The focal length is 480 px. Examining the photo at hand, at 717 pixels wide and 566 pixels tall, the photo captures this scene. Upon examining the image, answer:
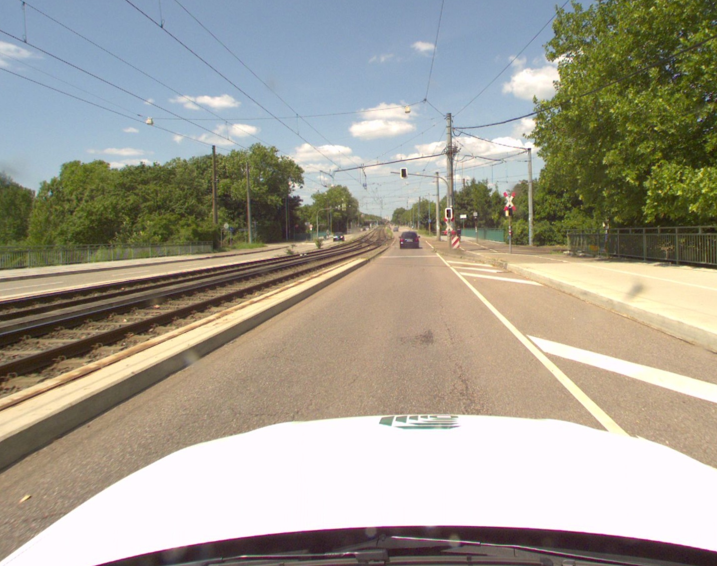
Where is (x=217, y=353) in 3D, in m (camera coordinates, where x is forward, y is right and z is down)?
(6.67, -1.79, 0.88)

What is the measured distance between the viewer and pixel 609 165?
16.8 metres

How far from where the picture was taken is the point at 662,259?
16.4 metres

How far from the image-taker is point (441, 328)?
7853mm

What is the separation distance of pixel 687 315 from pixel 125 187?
5945 cm

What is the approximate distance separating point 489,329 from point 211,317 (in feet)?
14.9

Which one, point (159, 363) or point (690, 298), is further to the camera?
point (690, 298)

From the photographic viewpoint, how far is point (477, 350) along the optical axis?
628 centimetres

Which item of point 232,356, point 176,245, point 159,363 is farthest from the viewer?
point 176,245

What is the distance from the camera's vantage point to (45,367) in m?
5.85

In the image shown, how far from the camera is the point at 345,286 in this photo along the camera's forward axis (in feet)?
48.2

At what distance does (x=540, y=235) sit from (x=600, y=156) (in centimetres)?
2466

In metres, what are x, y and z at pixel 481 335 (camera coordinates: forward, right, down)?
(7.18, 1.87, 0.77)

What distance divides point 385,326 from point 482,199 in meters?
49.3

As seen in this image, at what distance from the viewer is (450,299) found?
11.1 m

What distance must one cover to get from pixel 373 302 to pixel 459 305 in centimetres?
193

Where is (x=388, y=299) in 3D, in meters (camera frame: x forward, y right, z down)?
(11.24, 0.74, 0.36)

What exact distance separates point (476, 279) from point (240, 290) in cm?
732

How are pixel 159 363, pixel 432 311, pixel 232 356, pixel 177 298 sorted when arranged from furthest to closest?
1. pixel 177 298
2. pixel 432 311
3. pixel 232 356
4. pixel 159 363

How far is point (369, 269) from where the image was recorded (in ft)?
69.7

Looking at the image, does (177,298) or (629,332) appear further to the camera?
(177,298)

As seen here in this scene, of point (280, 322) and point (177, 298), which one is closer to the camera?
point (280, 322)

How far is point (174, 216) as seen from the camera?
1954 inches
